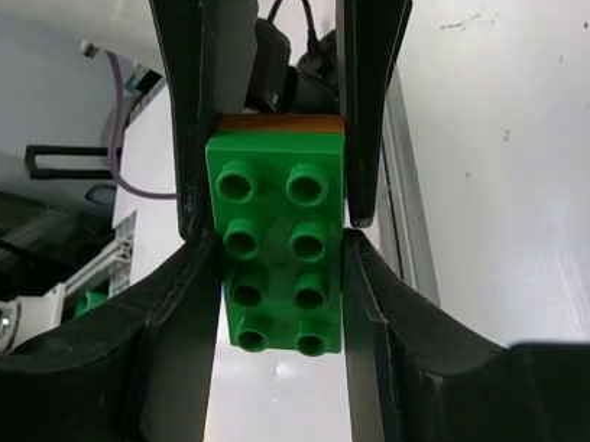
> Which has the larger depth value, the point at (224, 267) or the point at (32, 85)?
the point at (32, 85)
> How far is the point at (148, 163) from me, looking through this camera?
about 95.5 centimetres
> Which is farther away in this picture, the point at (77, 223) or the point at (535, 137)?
the point at (77, 223)
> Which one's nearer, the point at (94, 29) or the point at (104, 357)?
the point at (104, 357)
